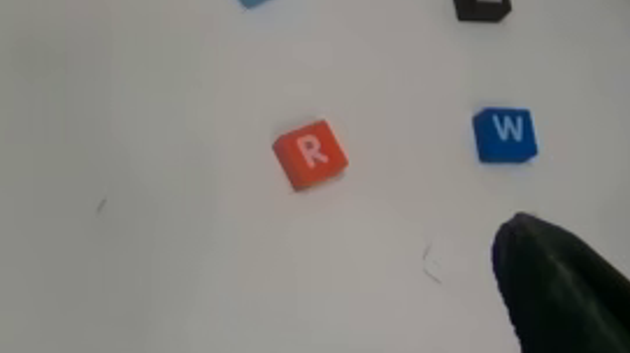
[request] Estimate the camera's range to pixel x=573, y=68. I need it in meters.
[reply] 0.537 m.
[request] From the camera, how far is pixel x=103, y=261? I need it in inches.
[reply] 14.5 in.
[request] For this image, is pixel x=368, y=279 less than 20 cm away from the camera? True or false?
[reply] False.
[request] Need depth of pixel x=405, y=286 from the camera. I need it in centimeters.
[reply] 43.1 cm.
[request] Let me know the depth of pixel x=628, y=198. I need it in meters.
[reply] 0.516 m.
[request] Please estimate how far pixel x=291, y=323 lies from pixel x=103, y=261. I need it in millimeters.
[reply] 104 mm.
